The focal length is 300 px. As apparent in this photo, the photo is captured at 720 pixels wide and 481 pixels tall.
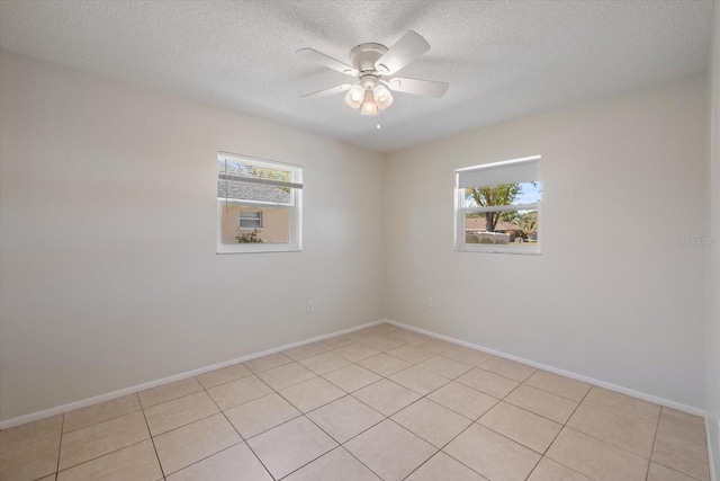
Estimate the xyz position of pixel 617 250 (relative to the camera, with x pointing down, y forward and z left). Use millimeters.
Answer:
(84, 2490, -2128)

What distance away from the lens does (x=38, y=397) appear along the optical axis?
2.10 meters

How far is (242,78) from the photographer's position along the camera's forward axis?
91.4 inches

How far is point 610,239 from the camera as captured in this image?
252cm

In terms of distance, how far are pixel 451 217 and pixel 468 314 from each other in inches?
45.3

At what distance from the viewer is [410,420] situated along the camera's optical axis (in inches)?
82.9

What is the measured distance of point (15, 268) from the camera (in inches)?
79.7

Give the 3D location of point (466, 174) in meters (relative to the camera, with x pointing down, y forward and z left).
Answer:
(-0.79, 3.58, -1.27)

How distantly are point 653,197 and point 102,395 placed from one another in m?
4.53

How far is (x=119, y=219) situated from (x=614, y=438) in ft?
12.6

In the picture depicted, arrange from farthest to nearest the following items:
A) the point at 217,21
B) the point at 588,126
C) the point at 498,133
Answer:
the point at 498,133 > the point at 588,126 > the point at 217,21

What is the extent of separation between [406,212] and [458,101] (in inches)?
67.2

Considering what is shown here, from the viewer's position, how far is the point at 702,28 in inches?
67.6

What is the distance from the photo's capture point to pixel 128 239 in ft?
7.96

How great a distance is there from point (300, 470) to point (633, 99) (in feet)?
11.7

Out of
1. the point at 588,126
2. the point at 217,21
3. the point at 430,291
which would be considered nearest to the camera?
the point at 217,21

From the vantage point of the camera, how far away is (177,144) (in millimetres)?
2660

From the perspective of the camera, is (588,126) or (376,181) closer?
(588,126)

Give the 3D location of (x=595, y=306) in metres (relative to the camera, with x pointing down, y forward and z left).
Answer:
(0.57, 2.60, -2.03)

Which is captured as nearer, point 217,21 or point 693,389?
point 217,21

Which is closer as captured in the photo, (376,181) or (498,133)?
(498,133)

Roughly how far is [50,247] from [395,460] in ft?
8.94

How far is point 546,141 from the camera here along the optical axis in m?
2.88
